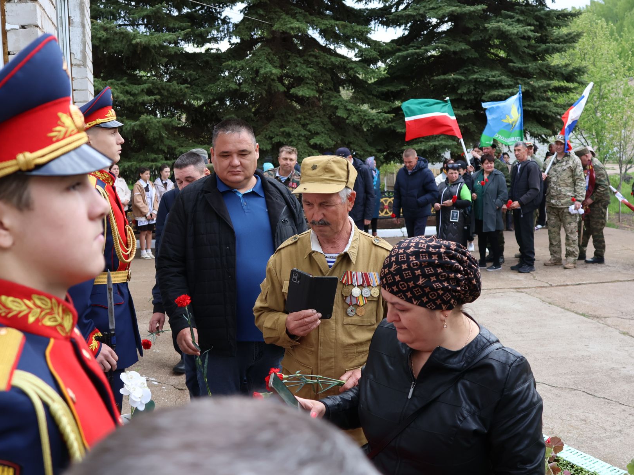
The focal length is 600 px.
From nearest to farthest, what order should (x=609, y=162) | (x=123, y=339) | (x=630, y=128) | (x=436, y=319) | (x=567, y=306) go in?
1. (x=436, y=319)
2. (x=123, y=339)
3. (x=567, y=306)
4. (x=630, y=128)
5. (x=609, y=162)

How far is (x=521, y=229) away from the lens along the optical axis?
10.9 meters

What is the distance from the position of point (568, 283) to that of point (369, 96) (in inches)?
421

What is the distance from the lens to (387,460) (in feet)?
7.05

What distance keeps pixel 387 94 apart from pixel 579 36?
6187 millimetres

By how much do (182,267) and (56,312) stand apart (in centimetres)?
259

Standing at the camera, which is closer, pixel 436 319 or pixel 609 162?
pixel 436 319

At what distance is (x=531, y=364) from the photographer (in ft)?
19.9

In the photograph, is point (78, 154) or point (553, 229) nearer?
point (78, 154)

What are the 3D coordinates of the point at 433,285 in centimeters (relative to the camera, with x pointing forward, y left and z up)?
(206, -40, -16)

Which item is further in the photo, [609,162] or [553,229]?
[609,162]

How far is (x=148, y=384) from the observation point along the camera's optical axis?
17.3ft

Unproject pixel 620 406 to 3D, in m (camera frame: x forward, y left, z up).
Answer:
(5.07, -2.53, -1.41)

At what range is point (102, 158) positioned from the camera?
1190mm

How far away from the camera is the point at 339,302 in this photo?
9.42 ft

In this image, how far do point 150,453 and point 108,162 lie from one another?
0.81 metres

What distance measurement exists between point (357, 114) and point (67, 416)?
17.2m

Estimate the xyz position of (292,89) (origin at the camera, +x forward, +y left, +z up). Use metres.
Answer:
(17.42, 0.70, 4.28)

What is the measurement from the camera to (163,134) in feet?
52.0

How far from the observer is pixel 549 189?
10.8 meters

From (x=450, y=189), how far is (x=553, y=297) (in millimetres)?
2823

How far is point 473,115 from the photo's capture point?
1907 cm

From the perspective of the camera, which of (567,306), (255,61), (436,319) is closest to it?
(436,319)
